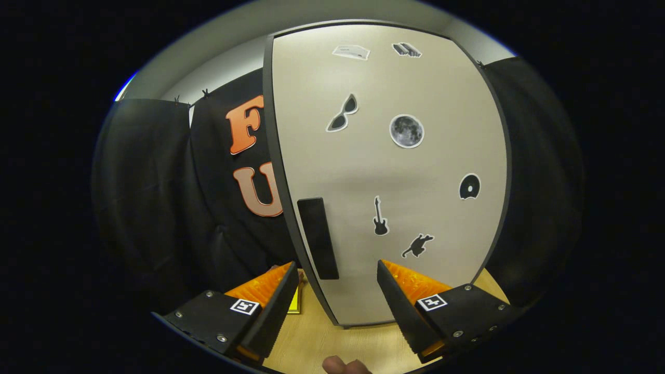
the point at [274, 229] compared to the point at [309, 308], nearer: The point at [309, 308].
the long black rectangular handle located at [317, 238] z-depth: 206 mm.
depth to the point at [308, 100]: 184 mm.
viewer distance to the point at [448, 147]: 179 mm.
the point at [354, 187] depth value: 207 mm.
